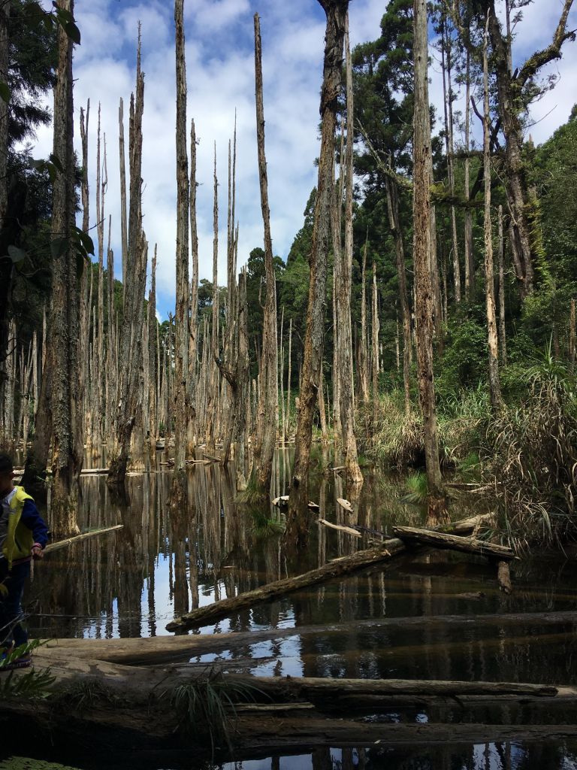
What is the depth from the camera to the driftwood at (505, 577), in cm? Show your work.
Opposite edges: (501, 560), (506, 593)
Actual size parallel to the image plane ~ 34.5 cm
Size in the image = sqrt((506 - 501)**2 + (593 - 560)**2) = 33 px
Focal length ~ 600 px
Depth = focal length * actual size / size in the image = 600 * 34.5 / 33 = 627.3 cm
